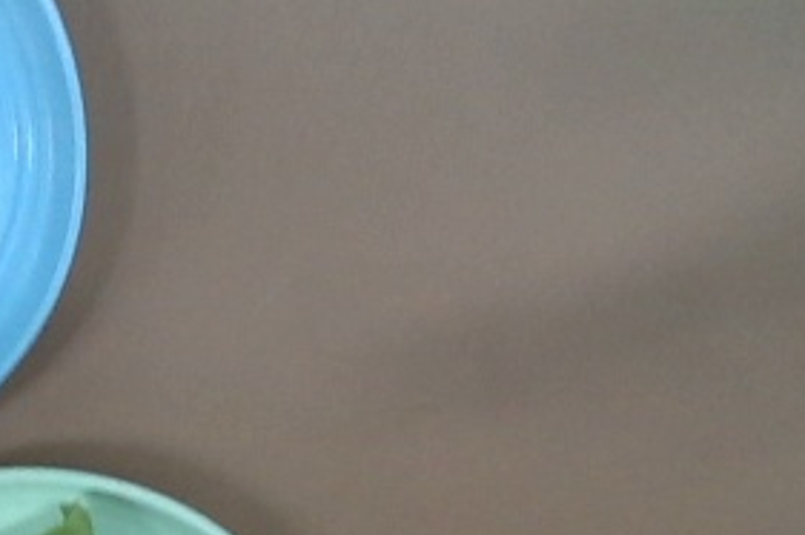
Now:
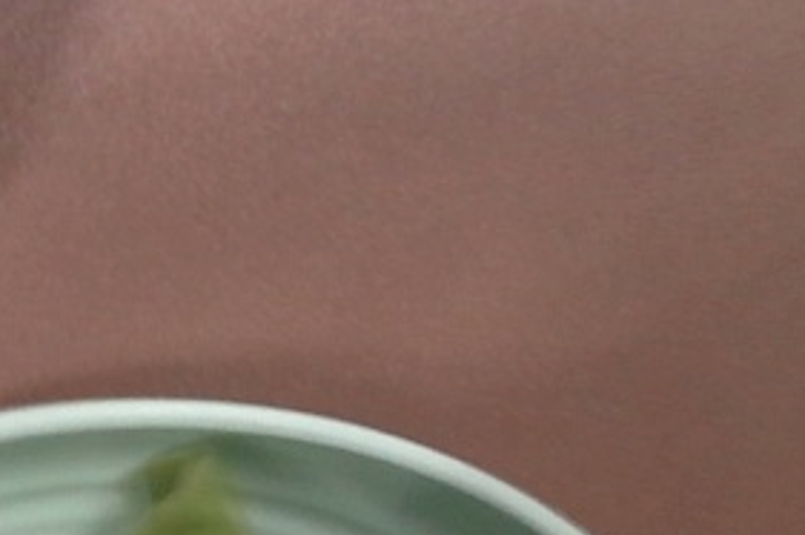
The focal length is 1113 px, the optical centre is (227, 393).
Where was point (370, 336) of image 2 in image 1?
[201, 447]
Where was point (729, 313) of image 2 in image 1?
[373, 465]
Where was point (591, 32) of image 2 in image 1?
[325, 336]
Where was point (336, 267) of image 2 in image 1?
[190, 416]
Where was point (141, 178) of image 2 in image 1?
[111, 368]
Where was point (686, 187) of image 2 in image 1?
[360, 408]
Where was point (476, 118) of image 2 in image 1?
[264, 365]
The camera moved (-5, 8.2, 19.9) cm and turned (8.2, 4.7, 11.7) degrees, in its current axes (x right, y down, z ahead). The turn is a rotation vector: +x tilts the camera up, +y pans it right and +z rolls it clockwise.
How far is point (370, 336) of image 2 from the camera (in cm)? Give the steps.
Match in image 1: (201, 447)
Lens distortion: small
Corrected for the turn = (201, 447) rotated by (-8.2, -4.7, -11.7) degrees = (137, 622)
Parallax in y = 622 - 336 = 286 px
Pixels from centre = 622 - 393 = 229 px
Depth = (focal length * move down - pixels from centre * move ahead) / parallax = (1113 * 8.2 - 229 * 19.9) / 286 = (9126.6 - 4557.1) / 286 = 4569.5 / 286 = 16.0 cm
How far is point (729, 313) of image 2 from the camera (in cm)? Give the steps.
Match in image 1: (373, 465)
Lens distortion: small
Corrected for the turn = (373, 465) rotated by (-8.2, -4.7, -11.7) degrees = (311, 603)
Parallax in x = 311 - 729 = -418 px
Pixels from centre = 311 - 227 = 84 px
Depth = (focal length * move right - pixels from centre * move ahead) / parallax = (1113 * (-5) - 84 * 19.9) / (-418) = (-5565 - 1671.6) / (-418) = -7236.6 / (-418) = 17.3 cm
